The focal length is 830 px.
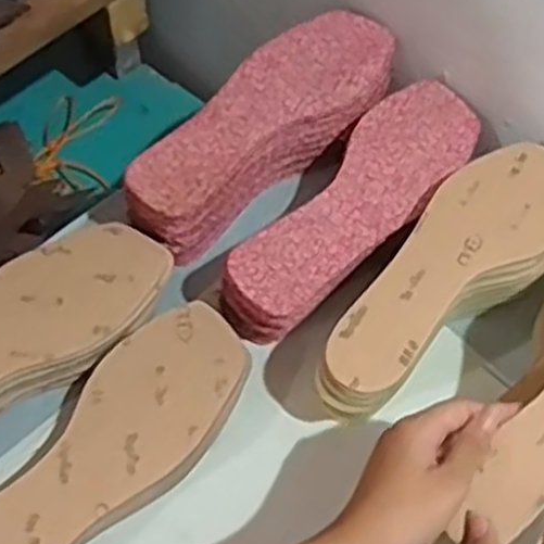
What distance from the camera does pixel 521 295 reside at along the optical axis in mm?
624

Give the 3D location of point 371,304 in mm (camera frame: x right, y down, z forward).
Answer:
(64, 21, 526)

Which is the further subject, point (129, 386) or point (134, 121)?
point (134, 121)

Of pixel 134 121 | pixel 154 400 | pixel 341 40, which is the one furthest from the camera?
pixel 134 121

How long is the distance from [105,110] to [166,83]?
73mm

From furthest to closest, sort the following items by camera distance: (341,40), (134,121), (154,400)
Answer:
(134,121), (341,40), (154,400)

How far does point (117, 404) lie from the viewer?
54.6 cm

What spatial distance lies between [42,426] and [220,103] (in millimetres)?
262

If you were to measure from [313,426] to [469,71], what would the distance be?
301 millimetres

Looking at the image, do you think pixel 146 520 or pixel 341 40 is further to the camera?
pixel 341 40

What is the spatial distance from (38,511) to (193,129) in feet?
0.917

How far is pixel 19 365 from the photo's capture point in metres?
0.547

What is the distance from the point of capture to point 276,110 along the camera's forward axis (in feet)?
2.049

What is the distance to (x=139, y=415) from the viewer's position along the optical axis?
21.37 inches

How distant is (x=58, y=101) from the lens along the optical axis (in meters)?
0.914

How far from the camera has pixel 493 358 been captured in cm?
62.0

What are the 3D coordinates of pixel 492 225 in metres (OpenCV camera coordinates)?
(0.151, -0.032, 0.557)

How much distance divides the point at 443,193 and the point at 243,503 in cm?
25.1

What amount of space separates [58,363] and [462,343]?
0.287 meters

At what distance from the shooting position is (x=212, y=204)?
1.999 ft

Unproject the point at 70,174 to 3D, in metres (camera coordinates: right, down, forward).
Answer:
(-0.206, -0.101, 0.875)

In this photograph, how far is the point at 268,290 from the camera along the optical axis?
0.553 metres

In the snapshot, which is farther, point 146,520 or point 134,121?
point 134,121
